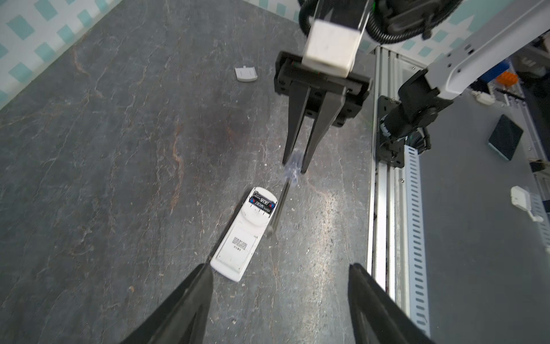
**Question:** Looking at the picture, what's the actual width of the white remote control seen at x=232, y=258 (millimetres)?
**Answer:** Approximately 54mm

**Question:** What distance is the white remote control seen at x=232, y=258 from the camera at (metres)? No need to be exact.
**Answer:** Approximately 0.31m

